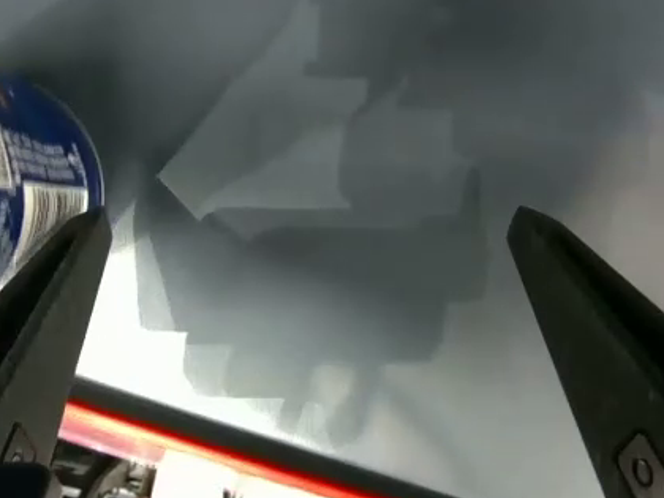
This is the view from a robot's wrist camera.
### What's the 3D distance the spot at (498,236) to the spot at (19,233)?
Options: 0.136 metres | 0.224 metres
0.136 metres

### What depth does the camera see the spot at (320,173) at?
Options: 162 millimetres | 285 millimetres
162 millimetres

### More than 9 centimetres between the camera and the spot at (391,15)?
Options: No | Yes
Yes

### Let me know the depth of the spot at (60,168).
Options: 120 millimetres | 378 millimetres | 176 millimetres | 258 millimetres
120 millimetres

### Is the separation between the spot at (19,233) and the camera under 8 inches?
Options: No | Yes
Yes

